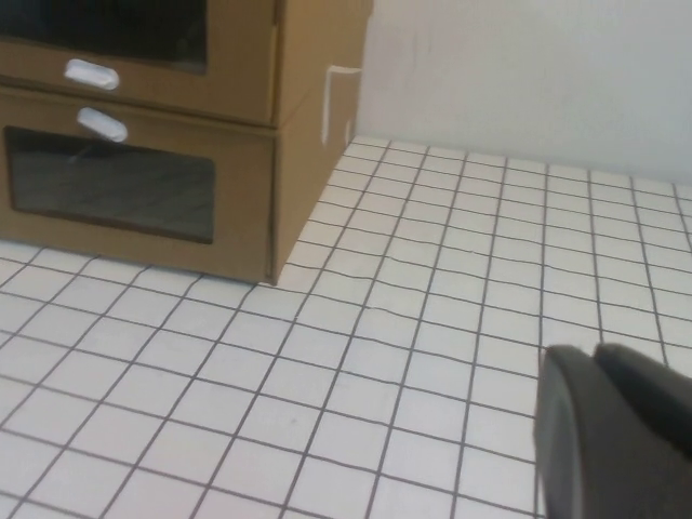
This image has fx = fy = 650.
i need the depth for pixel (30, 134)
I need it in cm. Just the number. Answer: 53.0
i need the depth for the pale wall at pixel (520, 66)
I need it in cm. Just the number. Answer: 75.5
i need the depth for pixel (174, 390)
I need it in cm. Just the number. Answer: 45.4
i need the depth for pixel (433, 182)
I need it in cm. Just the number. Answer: 74.1
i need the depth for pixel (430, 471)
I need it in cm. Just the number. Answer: 41.2
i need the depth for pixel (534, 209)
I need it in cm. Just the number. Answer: 70.2
